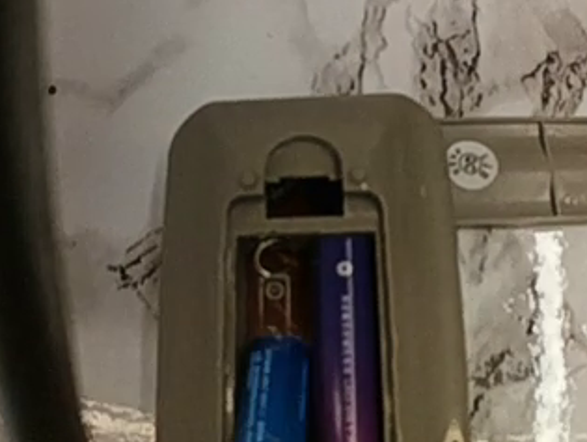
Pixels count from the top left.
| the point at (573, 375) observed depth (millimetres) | 108 |
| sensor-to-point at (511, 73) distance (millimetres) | 130 |
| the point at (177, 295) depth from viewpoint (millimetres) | 94 |
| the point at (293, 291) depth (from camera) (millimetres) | 93 |
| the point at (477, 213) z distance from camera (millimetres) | 120 |
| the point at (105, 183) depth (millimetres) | 127 |
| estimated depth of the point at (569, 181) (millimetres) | 120 |
